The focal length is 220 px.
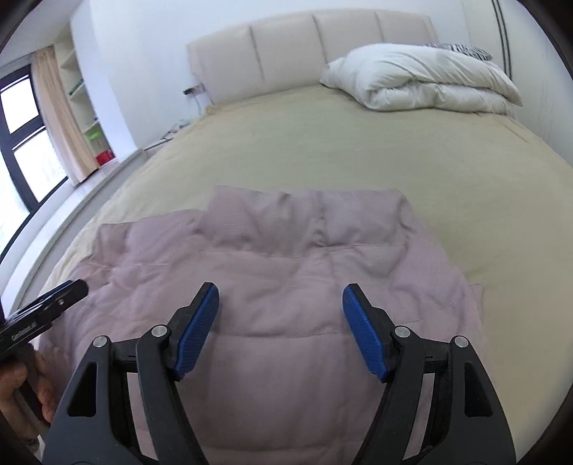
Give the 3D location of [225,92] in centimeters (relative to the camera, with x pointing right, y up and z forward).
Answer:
(-45.2, 111.6, 143.9)

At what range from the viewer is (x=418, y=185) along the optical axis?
0.302 metres

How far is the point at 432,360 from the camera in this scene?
0.060 metres

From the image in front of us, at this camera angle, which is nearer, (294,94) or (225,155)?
(225,155)

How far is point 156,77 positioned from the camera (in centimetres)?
138.4

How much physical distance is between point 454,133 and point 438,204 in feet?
1.301

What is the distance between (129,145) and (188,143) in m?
1.296

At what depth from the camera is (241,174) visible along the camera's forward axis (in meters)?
0.451

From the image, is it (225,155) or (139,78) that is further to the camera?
(139,78)

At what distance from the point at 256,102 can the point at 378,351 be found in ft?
4.933

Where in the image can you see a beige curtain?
(59, 118)

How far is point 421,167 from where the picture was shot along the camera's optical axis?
1.108 feet

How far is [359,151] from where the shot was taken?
422mm

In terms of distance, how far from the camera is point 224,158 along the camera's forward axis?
0.557 metres

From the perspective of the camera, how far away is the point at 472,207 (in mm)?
240

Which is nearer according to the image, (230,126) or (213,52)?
(230,126)

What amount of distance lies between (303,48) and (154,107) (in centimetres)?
140.7

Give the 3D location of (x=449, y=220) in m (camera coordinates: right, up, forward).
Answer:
(0.219, 0.021, 0.236)

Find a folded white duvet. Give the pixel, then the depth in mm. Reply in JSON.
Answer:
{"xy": [426, 78], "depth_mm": 558}
